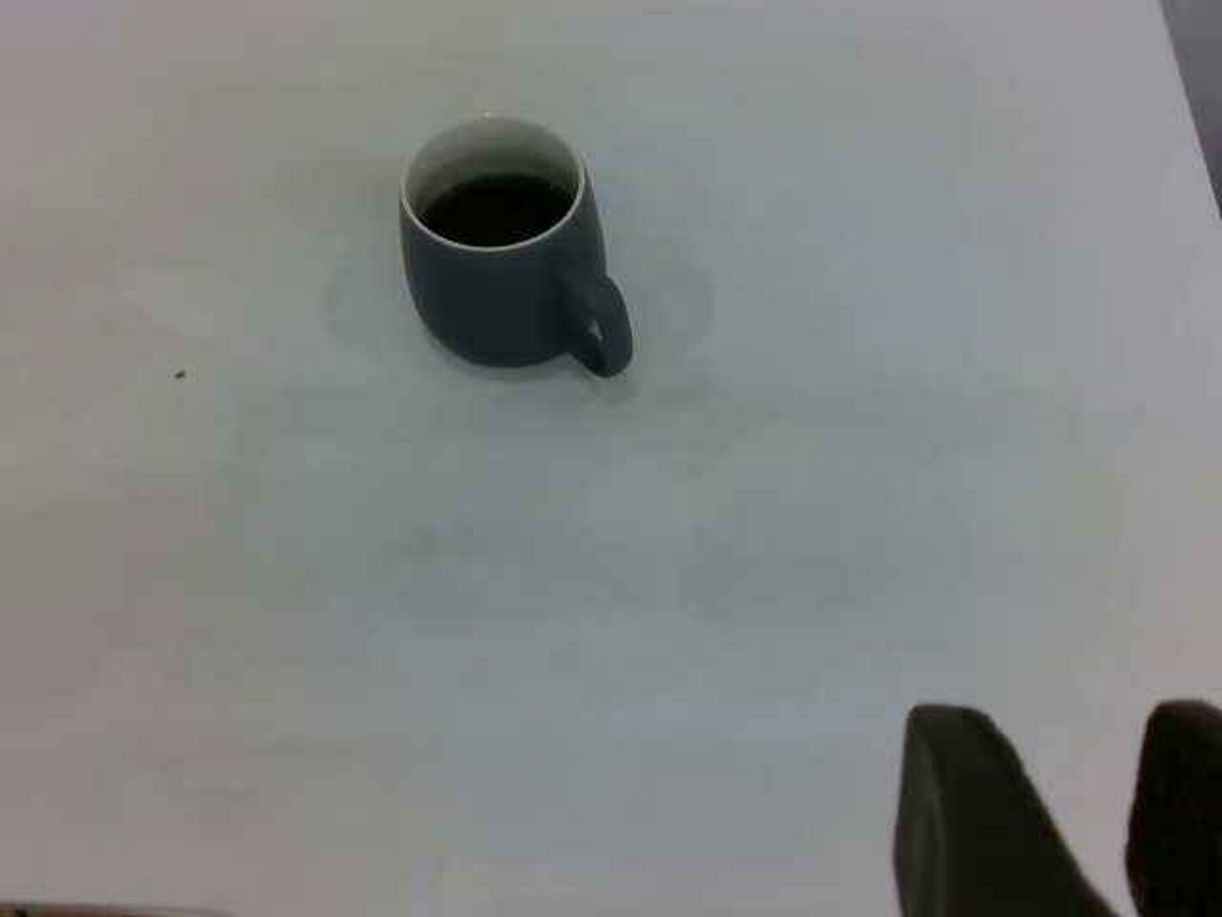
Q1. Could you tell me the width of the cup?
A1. From the image, the width of the cup is estimated at 9.3 cm.

